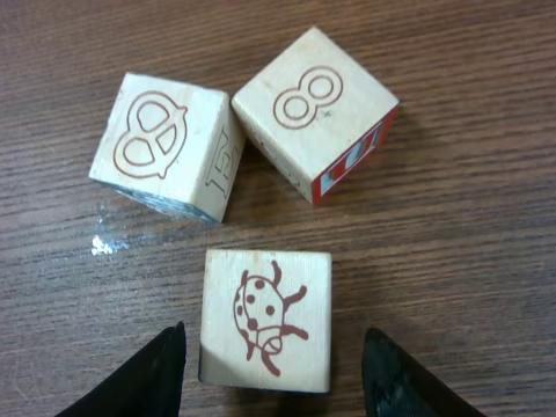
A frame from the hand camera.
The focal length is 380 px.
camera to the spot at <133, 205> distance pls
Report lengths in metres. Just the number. 0.124
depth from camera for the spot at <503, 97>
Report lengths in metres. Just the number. 0.118
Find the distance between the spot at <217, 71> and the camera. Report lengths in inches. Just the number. 5.1
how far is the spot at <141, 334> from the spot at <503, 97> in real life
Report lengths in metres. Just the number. 0.135
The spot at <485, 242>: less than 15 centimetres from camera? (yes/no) yes
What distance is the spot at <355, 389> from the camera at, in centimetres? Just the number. 10.7
